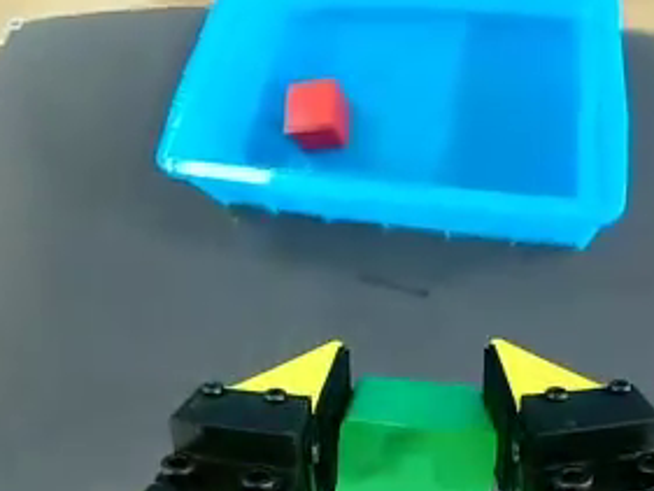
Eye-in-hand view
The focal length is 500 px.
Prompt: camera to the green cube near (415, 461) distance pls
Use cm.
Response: 9.4 cm

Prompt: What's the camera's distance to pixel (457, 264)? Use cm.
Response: 25.1 cm

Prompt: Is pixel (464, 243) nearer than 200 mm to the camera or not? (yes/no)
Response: No

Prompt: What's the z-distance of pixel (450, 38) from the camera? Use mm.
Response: 284 mm

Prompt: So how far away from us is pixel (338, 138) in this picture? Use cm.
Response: 27.5 cm

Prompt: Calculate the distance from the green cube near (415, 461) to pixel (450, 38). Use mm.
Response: 265 mm

